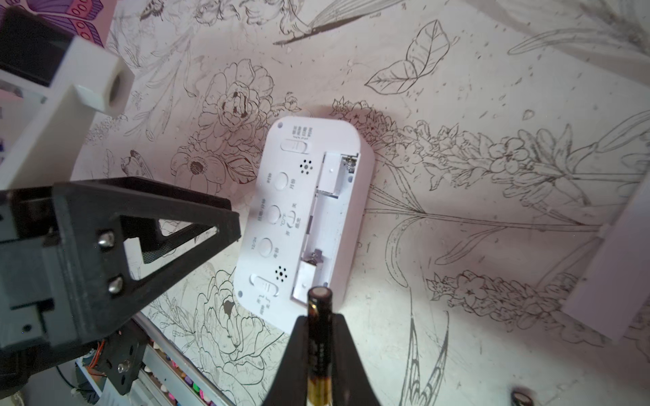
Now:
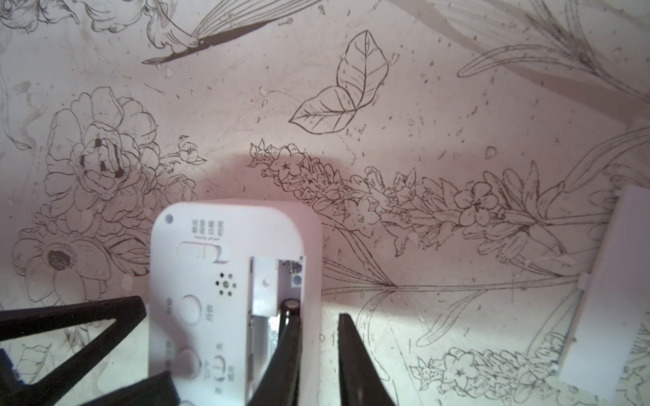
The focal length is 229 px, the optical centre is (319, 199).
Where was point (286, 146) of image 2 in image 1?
[359, 102]
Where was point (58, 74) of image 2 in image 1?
[221, 50]
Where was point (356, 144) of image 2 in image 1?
[413, 103]
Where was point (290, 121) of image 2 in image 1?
[366, 84]
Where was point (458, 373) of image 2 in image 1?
[468, 292]
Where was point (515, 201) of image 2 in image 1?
[545, 156]
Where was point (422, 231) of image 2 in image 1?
[456, 173]
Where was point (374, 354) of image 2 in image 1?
[398, 264]
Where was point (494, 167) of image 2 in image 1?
[529, 127]
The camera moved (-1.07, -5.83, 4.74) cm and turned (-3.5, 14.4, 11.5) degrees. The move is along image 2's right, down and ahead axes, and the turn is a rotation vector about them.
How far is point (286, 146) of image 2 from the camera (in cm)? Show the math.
In image 1: (359, 102)
Lens distortion: small, but non-square pixels can throw off triangulation
Depth ≈ 14.3 cm
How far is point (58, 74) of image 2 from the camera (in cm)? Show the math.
In image 1: (221, 50)
Lens distortion: small, but non-square pixels can throw off triangulation
Depth ≈ 17.8 cm
